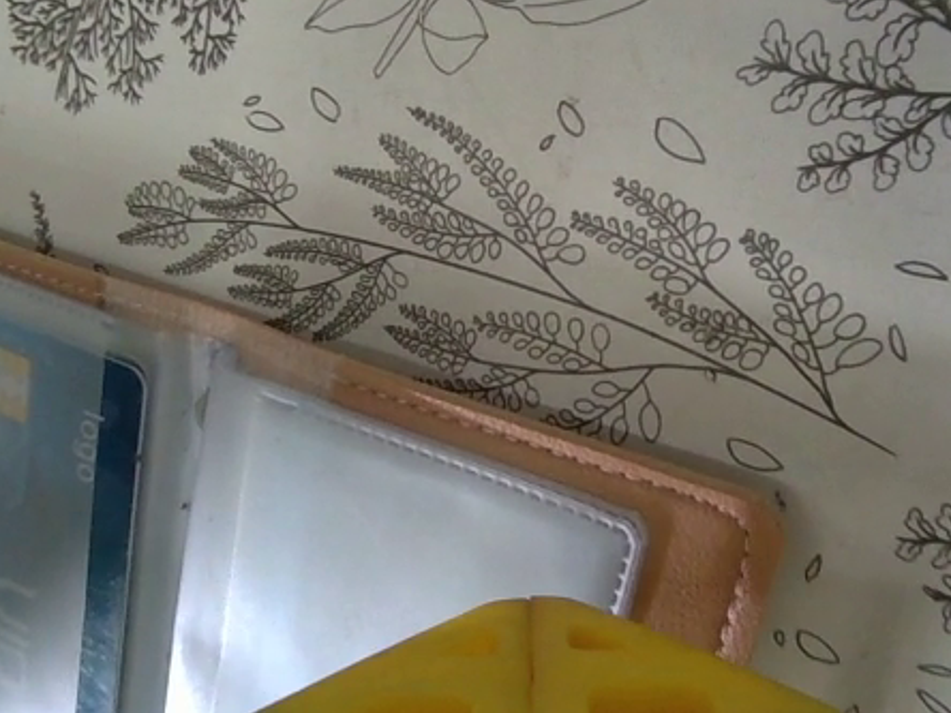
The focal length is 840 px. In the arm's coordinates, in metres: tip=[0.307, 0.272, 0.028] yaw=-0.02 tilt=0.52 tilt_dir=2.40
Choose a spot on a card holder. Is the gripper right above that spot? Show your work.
Card holder: pixel (144, 510)
Where the gripper would land: (566, 599)
Error right in the picture ≈ -0.064 m
Error up in the picture ≈ 0.006 m
Picture right, in the arm's axes = (cos(yaw), sin(yaw)) = (cos(-0.02), sin(-0.02)) = (1.000, -0.020)
Picture up, in the arm's axes = (-sin(yaw), cos(yaw)) = (0.020, 1.000)
Move = error right * picture right + error up * picture up = -0.064 * (1.000, -0.020) + 0.006 * (0.020, 1.000) = (-0.064, 0.007) m
Goal = tip + move = (0.307, 0.272) + (-0.064, 0.007) = (0.243, 0.279) m
Length of the move = sqrt((-0.064)^2 + 0.007^2) = 0.064 m
Lined up (within 0.02 m)? 0.064 >= 0.02, so no
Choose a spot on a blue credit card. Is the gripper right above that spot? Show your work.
Blue credit card: pixel (16, 425)
Where the gripper would land: (566, 599)
Error right in the picture ≈ -0.088 m
Error up in the picture ≈ 0.017 m
Picture right, in the arm's axes = (cos(yaw), sin(yaw)) = (cos(-0.02), sin(-0.02)) = (1.000, -0.020)
Picture up, in the arm's axes = (-sin(yaw), cos(yaw)) = (0.020, 1.000)
Move = error right * picture right + error up * picture up = -0.088 * (1.000, -0.020) + 0.017 * (0.020, 1.000) = (-0.088, 0.019) m
Goal = tip + move = (0.307, 0.272) + (-0.088, 0.019) = (0.219, 0.291) m
Length of the move = sqrt((-0.088)^2 + 0.019^2) = 0.090 m
Lined up (within 0.02 m)? 0.090 >= 0.02, so no
